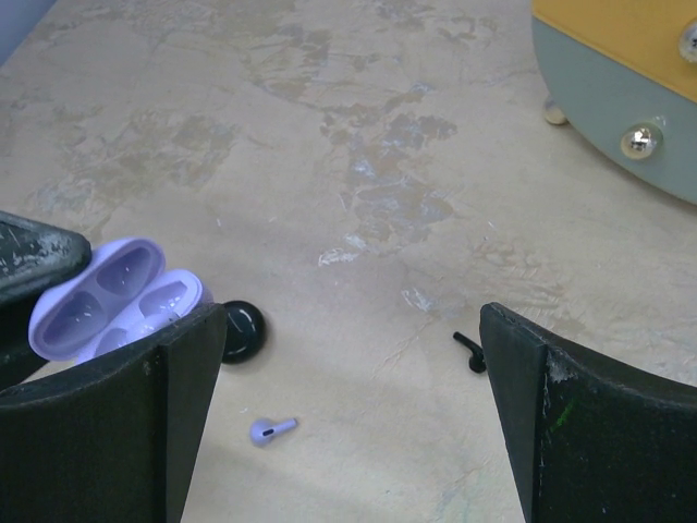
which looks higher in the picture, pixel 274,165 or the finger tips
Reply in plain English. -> Pixel 274,165 is higher in the picture.
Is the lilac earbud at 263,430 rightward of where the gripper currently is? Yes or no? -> No.
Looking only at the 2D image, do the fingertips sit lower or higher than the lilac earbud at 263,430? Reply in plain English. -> In the 2D image, the fingertips appear higher than the lilac earbud at 263,430.
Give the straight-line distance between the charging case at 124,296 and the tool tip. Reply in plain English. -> Around 7.7cm to the charging case.
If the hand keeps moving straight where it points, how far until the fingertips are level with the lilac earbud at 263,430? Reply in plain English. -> I'd say 1.5cm.
